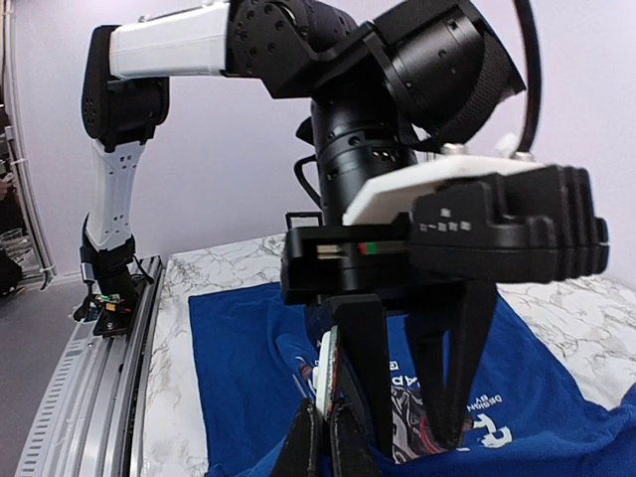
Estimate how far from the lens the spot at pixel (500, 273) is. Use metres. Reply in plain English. Seen from the camera, the spot at pixel (500, 273) lies at a depth of 0.062 metres.
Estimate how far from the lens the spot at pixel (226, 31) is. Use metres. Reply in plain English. Seen from the camera, the spot at pixel (226, 31) lies at a depth of 0.185 metres.
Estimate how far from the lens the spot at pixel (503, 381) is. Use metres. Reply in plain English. Seen from the camera, the spot at pixel (503, 381) lies at a depth of 0.287 metres.
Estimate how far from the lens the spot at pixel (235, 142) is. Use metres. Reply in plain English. Seen from the camera, the spot at pixel (235, 142) lies at a depth of 0.715 metres.
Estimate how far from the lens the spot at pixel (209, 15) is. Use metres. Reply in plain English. Seen from the camera, the spot at pixel (209, 15) lies at a depth of 0.189 metres.
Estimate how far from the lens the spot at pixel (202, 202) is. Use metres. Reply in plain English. Seen from the camera, the spot at pixel (202, 202) lies at a depth of 0.734 metres.
